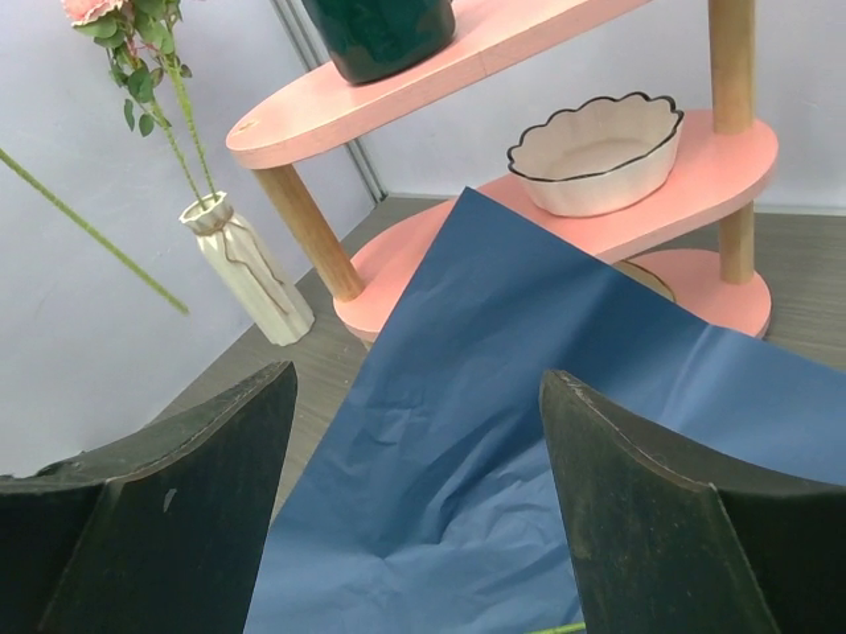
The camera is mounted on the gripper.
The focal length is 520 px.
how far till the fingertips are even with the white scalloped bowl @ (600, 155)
32.9 cm more.
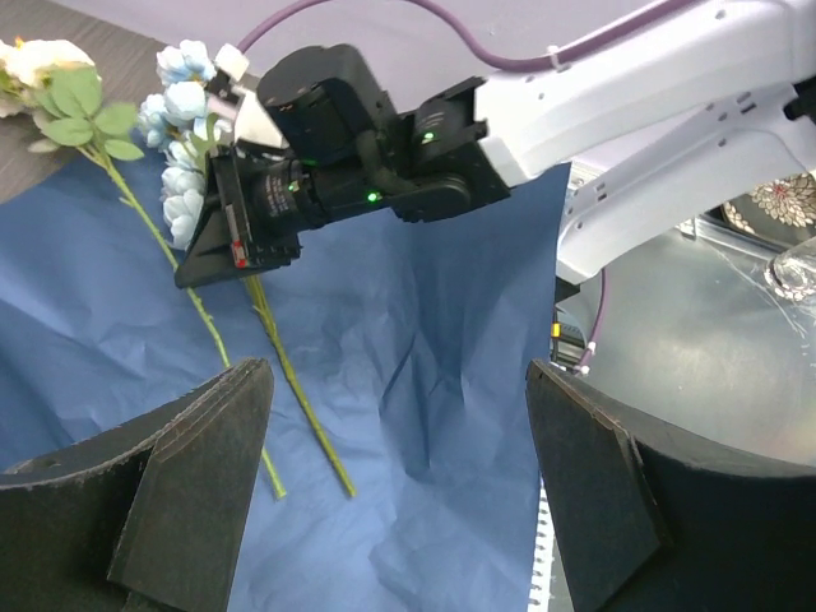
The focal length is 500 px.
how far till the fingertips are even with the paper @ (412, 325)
22.4 cm more.
